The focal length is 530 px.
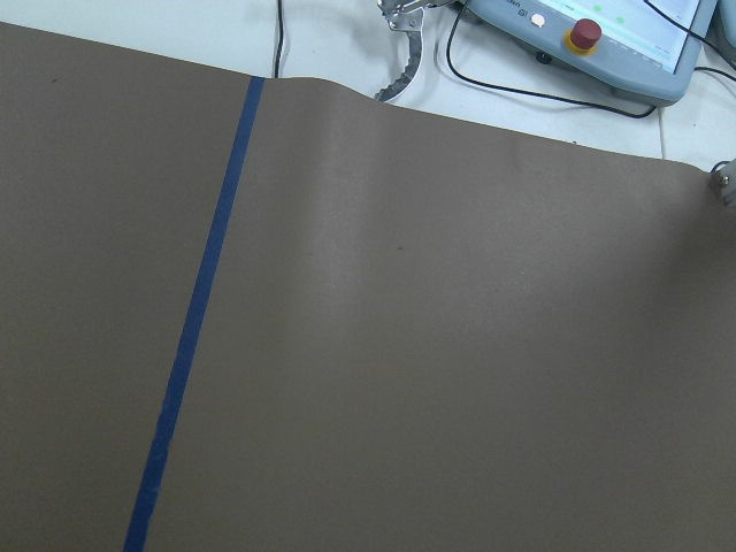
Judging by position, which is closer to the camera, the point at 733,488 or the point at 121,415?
the point at 121,415

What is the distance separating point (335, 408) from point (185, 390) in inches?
3.43

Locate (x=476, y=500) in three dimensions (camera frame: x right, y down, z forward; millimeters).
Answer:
(63, 129, 312)

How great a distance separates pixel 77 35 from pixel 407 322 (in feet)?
1.421

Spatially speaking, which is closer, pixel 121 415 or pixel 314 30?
pixel 121 415

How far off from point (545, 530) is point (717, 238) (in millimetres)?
259

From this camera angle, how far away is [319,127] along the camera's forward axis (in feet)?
1.269

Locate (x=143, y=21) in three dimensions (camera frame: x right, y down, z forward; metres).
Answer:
(-0.222, -0.255, 0.526)

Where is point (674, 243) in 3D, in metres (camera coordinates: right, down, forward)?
(0.229, -0.027, 0.399)

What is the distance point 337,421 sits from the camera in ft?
1.036

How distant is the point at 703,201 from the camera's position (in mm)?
416

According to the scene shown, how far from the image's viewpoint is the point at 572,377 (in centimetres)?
34.9

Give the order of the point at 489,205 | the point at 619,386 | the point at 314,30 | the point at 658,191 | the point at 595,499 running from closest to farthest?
the point at 595,499, the point at 619,386, the point at 489,205, the point at 658,191, the point at 314,30

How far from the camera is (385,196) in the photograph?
1.231 feet

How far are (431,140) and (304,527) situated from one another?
0.898ft

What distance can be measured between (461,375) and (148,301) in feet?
0.649

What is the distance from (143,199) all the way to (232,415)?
0.152 metres

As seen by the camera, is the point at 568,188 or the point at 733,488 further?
the point at 568,188

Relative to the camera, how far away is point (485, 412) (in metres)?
0.332

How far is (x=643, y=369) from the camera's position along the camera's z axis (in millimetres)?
358

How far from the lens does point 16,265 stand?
319 mm

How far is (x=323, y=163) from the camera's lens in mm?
377

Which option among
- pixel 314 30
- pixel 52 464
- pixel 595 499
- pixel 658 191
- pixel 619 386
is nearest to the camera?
pixel 52 464
